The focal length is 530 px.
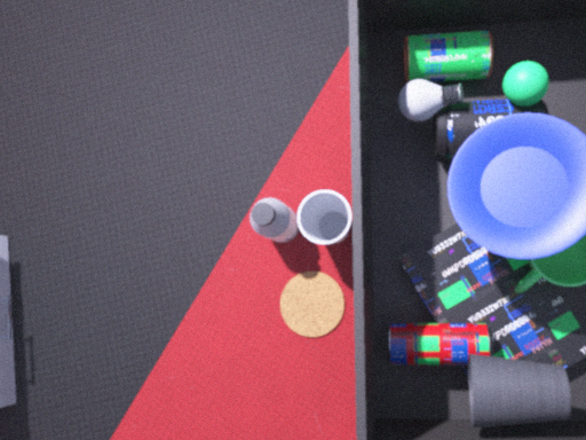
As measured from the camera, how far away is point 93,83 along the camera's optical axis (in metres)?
1.86

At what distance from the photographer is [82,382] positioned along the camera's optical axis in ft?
5.66

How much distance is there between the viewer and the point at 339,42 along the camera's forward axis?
1.71m

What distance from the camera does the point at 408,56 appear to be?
0.74m

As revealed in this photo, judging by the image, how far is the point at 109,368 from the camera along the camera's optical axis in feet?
5.62

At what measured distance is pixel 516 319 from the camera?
27.21 inches

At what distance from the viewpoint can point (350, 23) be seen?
598mm

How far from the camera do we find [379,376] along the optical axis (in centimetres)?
74.7

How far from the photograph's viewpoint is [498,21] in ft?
2.54

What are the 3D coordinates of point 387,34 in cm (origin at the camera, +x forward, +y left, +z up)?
(81.4, -14.9, 28.8)

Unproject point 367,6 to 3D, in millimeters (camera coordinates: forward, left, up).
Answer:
(745, -109, 304)
